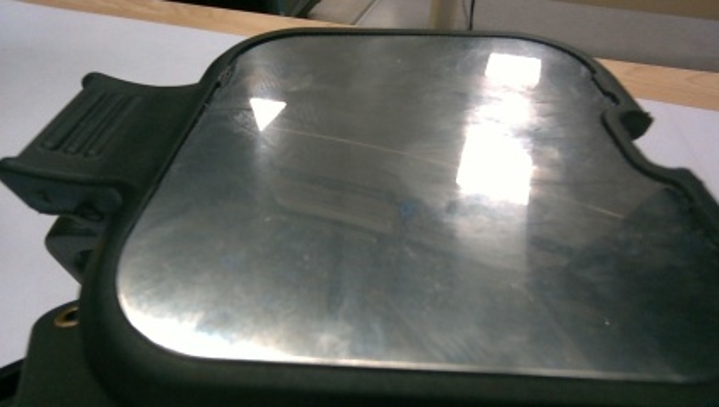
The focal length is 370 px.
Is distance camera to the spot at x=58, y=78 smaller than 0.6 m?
Yep
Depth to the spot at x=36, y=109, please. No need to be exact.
0.23 m
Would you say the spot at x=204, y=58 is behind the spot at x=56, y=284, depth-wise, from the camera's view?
Yep
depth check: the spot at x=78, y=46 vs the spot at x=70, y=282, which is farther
The spot at x=78, y=46
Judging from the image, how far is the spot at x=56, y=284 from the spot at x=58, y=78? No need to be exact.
0.18 m
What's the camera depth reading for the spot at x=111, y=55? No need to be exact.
0.28 m
